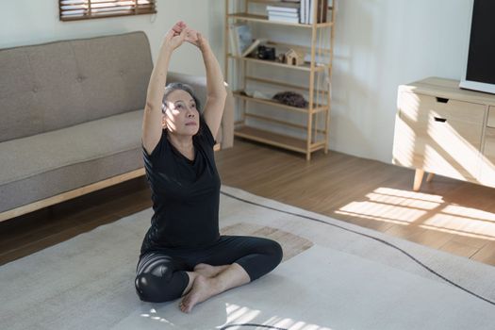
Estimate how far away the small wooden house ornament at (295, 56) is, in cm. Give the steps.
Endpoints: (284, 57), (304, 57)
True size ≈ 12.6 cm
Apparent size = 304 - 284 = 20 px
Focal length ≈ 680 px
Distance = focal length × true size / apparent size = 680 × 12.6 / 20 = 428.4 cm
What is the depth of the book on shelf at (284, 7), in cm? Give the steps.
Endpoints: (266, 7), (299, 7)
True size ≈ 21.6 cm
Apparent size = 299 - 266 = 33 px
Distance = focal length × true size / apparent size = 680 × 21.6 / 33 = 445.1 cm
